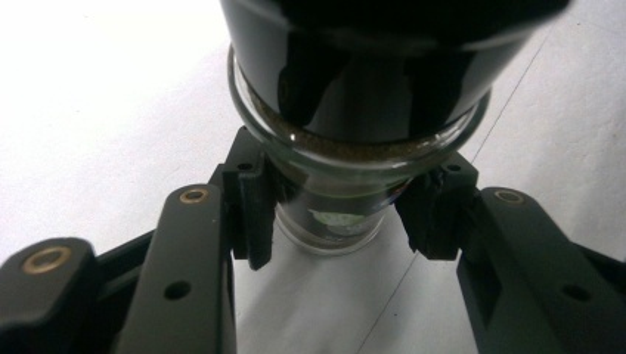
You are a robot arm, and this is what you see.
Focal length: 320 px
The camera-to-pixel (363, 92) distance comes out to 3.2 cm.
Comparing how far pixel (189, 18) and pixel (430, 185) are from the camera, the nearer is pixel (430, 185).
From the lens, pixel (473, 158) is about 13.0 cm away.
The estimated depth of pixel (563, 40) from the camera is 15.5 cm.
